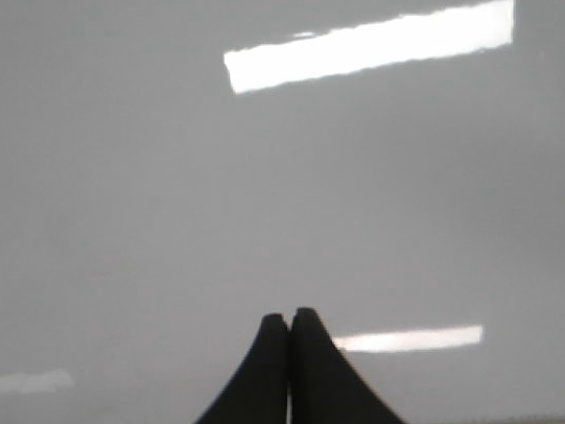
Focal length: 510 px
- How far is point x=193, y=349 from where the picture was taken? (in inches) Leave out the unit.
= 11.0
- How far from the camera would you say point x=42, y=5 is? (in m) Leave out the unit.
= 0.344
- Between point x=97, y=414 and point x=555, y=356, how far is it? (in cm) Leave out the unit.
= 23.9
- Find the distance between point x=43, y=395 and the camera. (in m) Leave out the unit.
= 0.286
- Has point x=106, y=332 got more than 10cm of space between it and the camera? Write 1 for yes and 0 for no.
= 1
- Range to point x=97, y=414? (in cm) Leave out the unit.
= 27.9
